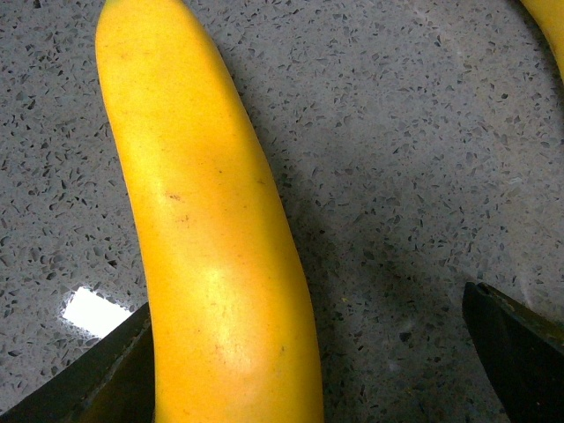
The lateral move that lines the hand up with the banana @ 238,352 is 0.6 inches left.
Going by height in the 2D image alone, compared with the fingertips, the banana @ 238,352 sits lower.
